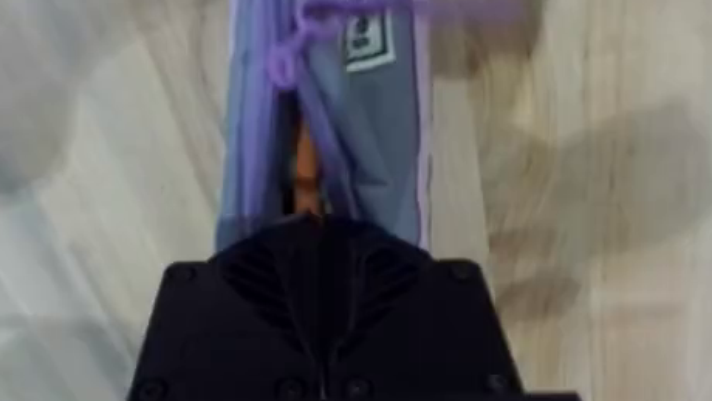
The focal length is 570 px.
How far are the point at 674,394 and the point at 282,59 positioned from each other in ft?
0.959

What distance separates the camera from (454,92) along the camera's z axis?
0.820 feet

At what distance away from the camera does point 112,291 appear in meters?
0.325

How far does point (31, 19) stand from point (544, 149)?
0.239 m

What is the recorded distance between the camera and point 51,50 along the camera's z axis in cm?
25.1

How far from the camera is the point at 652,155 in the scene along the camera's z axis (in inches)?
10.19

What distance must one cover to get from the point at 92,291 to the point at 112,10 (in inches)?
6.69

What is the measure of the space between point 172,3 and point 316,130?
0.104m

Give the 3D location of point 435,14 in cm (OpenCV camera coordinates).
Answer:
(3.2, -7.6, 23.3)

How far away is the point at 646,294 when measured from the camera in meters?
0.297

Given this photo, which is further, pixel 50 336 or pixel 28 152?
pixel 50 336

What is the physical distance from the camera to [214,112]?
262 millimetres

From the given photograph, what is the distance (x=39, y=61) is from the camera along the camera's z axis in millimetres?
254

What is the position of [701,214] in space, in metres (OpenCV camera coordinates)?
(0.158, 0.006, 0.272)

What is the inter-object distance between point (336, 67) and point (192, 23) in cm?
9.3

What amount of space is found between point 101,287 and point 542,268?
0.804 feet

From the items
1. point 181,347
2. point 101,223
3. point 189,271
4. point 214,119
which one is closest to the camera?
point 181,347

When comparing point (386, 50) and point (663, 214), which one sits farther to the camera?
point (663, 214)

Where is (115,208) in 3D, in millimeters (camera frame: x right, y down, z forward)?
(-129, 4, 294)

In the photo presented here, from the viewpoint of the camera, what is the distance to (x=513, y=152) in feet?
0.860

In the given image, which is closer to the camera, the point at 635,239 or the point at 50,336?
the point at 635,239

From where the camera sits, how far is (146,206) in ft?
0.960

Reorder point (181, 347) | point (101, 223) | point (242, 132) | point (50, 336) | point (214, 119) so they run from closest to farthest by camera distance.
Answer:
1. point (181, 347)
2. point (242, 132)
3. point (214, 119)
4. point (101, 223)
5. point (50, 336)
